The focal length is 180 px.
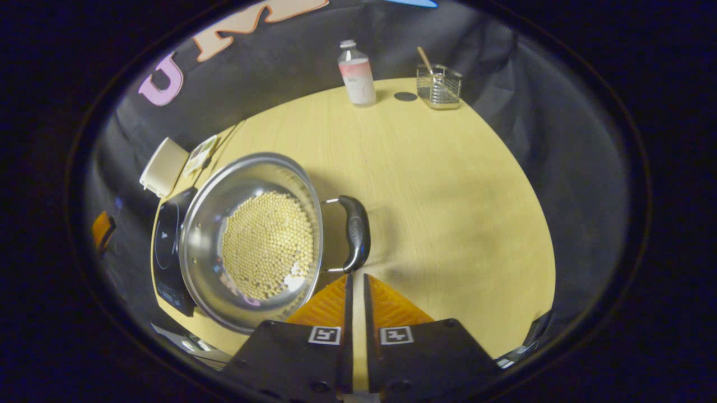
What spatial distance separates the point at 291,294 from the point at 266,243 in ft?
0.31

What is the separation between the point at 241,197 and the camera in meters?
0.27

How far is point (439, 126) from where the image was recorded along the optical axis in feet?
0.94

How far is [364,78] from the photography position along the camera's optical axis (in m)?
0.28

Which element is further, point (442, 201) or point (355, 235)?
point (442, 201)

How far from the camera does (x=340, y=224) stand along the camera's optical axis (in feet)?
0.78

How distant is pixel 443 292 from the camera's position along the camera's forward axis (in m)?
0.17

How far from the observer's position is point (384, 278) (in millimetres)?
197

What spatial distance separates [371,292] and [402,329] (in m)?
0.05

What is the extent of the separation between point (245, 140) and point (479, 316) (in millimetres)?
653

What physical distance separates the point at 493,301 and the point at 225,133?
0.86m

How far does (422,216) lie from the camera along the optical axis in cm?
22.2

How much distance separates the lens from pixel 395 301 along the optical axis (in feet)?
0.33

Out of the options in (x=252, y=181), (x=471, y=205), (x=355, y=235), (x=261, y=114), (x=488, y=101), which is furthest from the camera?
(x=261, y=114)

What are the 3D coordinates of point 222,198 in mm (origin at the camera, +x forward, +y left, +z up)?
(251, 244, 15)

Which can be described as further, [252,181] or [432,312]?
[252,181]

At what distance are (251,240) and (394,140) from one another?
310 millimetres

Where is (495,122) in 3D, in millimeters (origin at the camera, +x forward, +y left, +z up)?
(318, -354, 246)

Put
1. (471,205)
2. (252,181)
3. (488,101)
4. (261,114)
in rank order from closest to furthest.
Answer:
1. (471,205)
2. (252,181)
3. (488,101)
4. (261,114)

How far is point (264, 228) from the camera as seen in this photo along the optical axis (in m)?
0.26

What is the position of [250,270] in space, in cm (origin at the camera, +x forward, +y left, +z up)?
(23.4, 17.5, -11.8)

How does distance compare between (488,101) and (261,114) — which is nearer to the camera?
(488,101)

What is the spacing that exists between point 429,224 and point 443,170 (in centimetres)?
9.8
